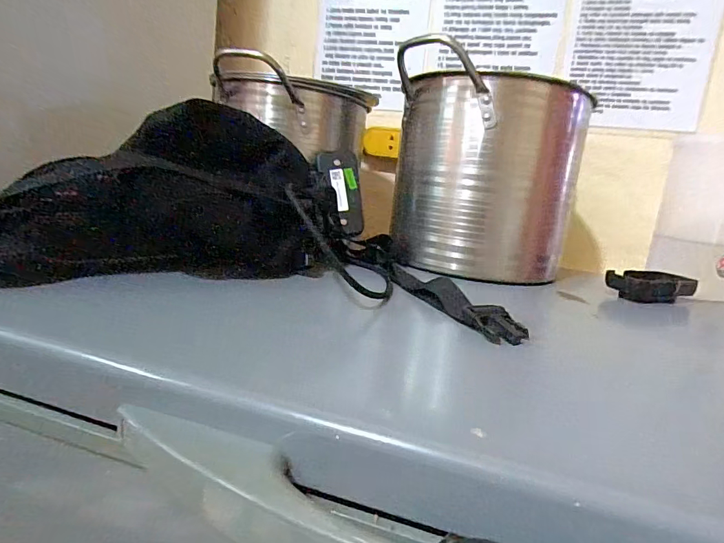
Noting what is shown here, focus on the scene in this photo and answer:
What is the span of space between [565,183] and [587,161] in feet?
0.903

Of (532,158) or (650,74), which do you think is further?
(650,74)

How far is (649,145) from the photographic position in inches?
25.98

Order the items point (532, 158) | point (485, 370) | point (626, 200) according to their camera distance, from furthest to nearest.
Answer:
point (626, 200)
point (485, 370)
point (532, 158)

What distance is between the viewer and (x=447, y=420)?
1.879 feet

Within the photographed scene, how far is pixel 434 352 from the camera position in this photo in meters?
0.567

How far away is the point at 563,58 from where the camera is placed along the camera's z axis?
0.681 meters

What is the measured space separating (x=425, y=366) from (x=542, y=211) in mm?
253

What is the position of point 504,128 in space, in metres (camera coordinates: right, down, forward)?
(0.163, -0.162, 0.472)

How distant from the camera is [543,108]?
0.456 metres

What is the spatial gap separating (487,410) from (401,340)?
14.4 cm

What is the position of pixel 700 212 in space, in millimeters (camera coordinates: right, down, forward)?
(401, -68, 477)

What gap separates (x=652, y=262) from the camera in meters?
0.531

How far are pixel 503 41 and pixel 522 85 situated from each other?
329 millimetres

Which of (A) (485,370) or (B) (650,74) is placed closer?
(A) (485,370)

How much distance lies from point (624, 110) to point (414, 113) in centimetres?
40.9

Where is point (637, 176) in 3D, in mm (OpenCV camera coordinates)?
(456, -157, 675)

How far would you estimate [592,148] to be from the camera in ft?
2.267

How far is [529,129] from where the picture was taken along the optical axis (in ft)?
1.533

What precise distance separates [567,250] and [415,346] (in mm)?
353

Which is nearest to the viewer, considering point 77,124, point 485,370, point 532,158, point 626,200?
point 532,158

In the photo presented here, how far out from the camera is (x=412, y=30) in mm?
756

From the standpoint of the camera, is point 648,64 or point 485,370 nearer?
point 485,370
